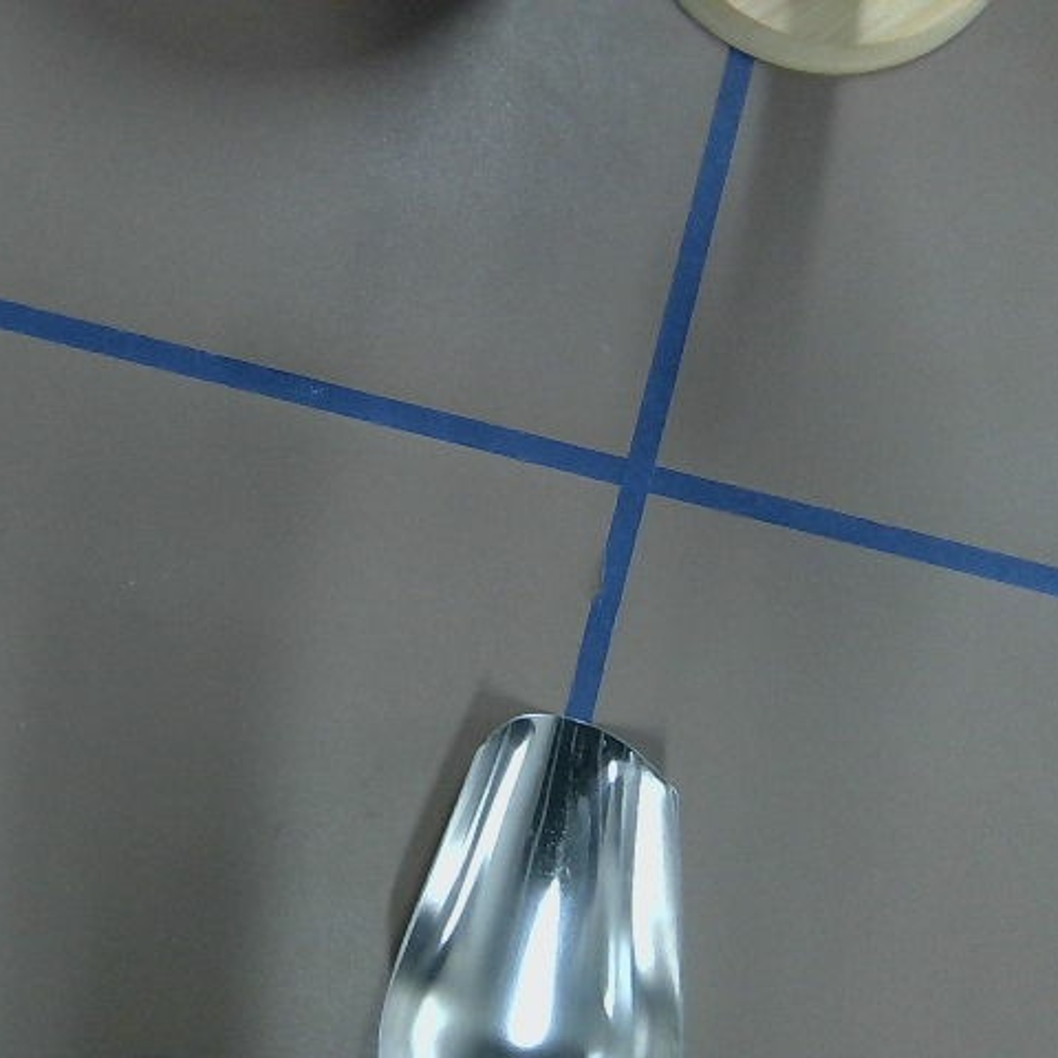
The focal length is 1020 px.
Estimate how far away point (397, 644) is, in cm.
35.6
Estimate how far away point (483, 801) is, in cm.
34.1
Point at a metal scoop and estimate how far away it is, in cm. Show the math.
Location: (545, 904)
Edge pixels: (422, 886), (679, 886)
Size in pixels = 679 - 422 = 257 px
Real size: about 8.7 cm
Distance from the camera = focal length * real size / size in pixels = 1020 * 8.7 / 257 = 34.5 cm
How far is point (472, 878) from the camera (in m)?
0.336
